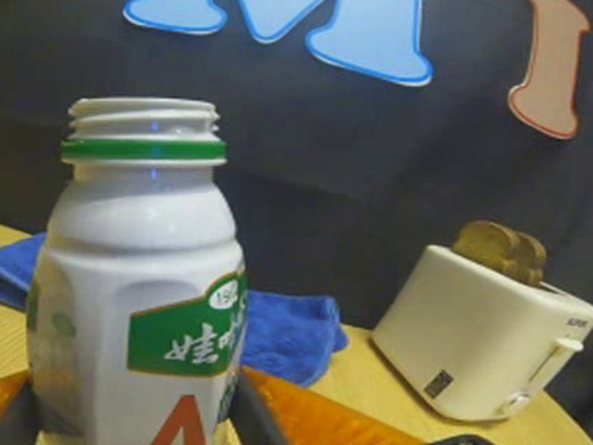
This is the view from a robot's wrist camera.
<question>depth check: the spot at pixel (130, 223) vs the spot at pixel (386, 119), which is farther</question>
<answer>spot at pixel (386, 119)</answer>
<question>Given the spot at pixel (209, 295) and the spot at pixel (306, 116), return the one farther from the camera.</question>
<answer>spot at pixel (306, 116)</answer>
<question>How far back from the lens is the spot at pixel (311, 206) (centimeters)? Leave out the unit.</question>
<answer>50.1</answer>
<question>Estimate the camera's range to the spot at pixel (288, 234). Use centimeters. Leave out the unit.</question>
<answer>50.6</answer>
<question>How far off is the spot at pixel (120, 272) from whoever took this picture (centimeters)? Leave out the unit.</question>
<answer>8.4</answer>
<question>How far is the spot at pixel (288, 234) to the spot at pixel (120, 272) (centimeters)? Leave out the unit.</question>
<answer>42.3</answer>
